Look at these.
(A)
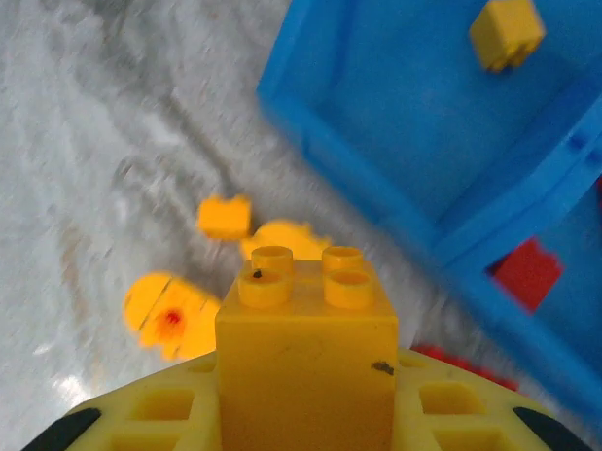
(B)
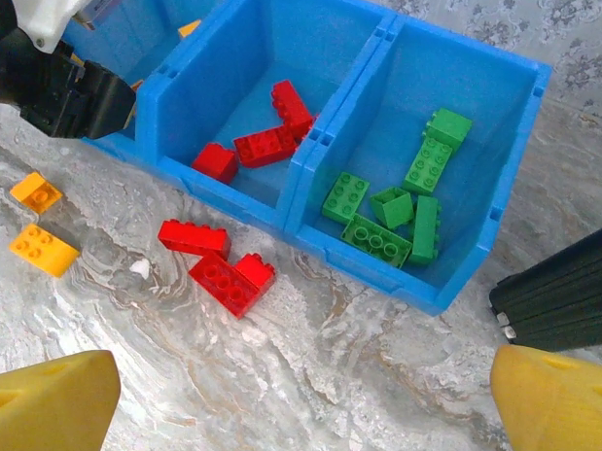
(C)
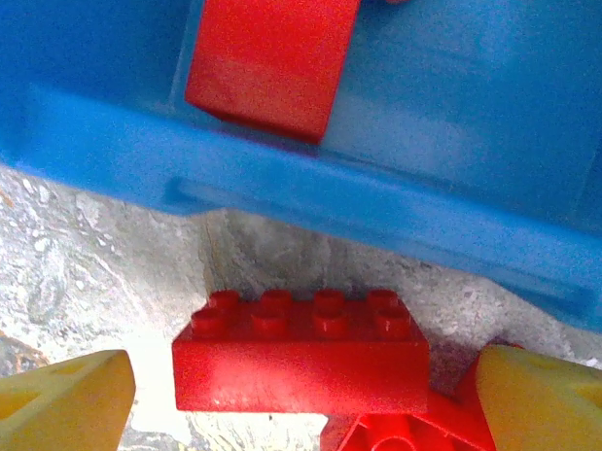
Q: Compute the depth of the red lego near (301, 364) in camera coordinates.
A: 9.4 cm
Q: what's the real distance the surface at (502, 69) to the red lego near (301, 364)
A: 10.0 cm
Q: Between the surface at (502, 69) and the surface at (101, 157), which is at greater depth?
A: the surface at (502, 69)
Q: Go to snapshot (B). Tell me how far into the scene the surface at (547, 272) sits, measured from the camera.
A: 26.9 cm
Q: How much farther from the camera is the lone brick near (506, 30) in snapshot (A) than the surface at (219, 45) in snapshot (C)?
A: 19.2 cm
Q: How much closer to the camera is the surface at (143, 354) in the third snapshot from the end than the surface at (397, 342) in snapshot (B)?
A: 10.6 cm
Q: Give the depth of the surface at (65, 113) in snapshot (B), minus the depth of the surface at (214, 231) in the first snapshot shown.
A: 5.0 cm
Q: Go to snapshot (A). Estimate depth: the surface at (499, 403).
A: 6.4 cm
